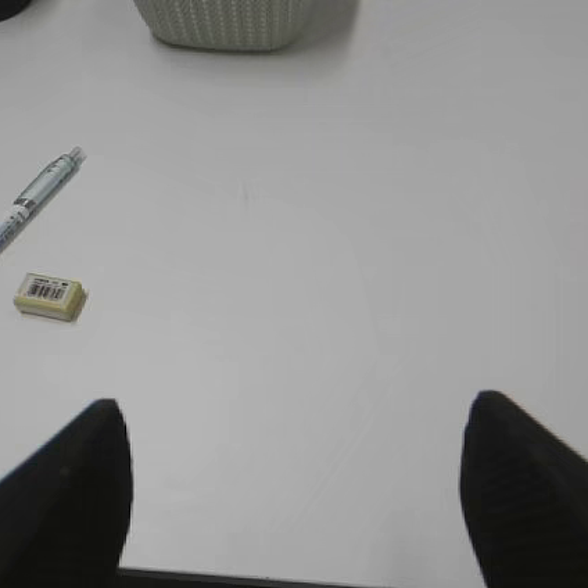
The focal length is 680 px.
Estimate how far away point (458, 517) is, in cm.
32.8
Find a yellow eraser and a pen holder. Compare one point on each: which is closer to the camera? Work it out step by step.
Yellow eraser: at (46, 297), depth ≈ 38.5 cm
Pen holder: at (197, 24), depth ≈ 49.4 cm
Depths: 38.5 < 49.4
Closer: yellow eraser
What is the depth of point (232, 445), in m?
0.348
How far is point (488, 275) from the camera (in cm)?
40.4
